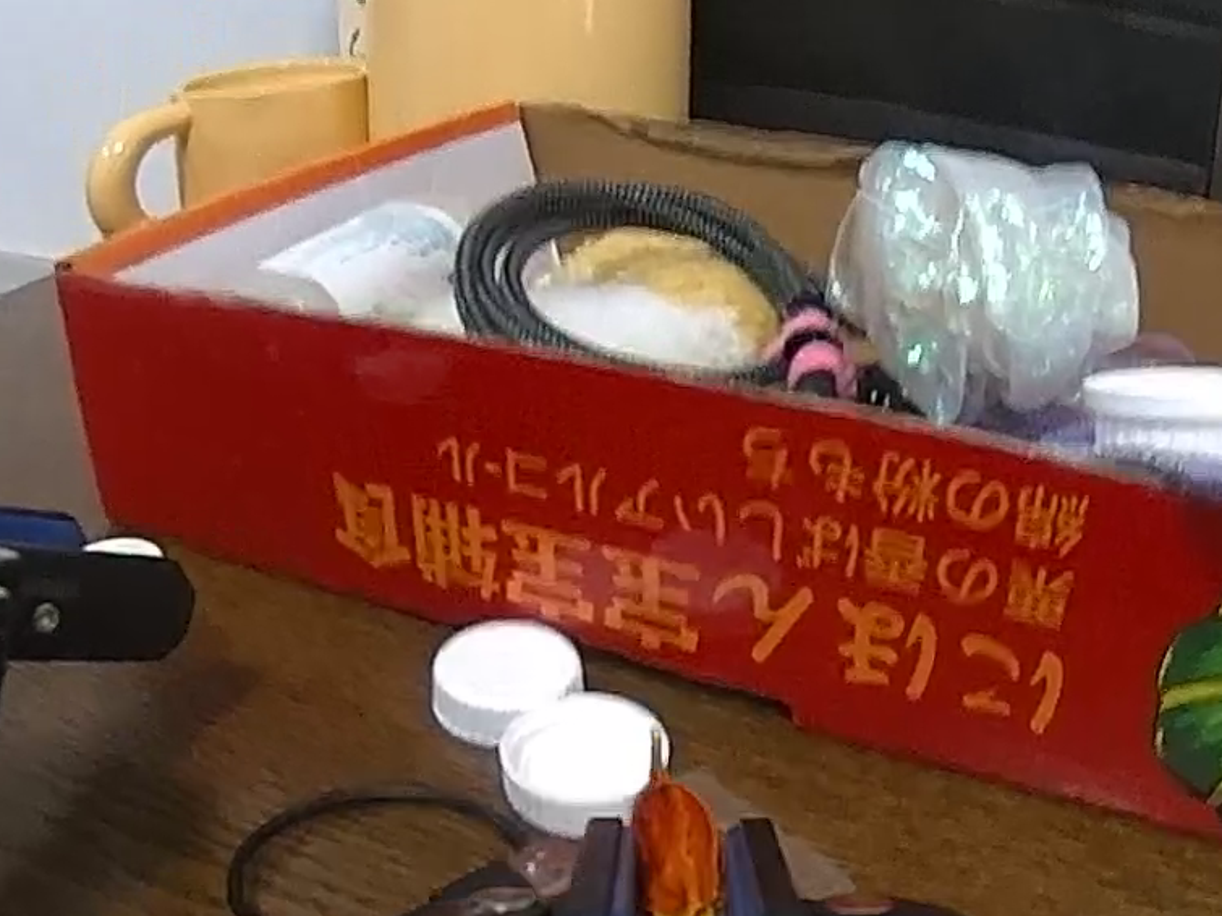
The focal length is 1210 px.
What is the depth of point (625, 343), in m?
0.273
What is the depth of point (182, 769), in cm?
21.5
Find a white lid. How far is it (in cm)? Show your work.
Pixel: (491, 670)
Endpoints: (434, 716), (559, 632)
Size in pixels = √((559 - 434)² + (716 - 632)²) = 151 px
Real size ≈ 3.0 cm
Distance from the camera = focal length × real size / size in pixels = 1210 × 3.0 / 151 = 24.0 cm
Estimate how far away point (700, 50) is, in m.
0.545
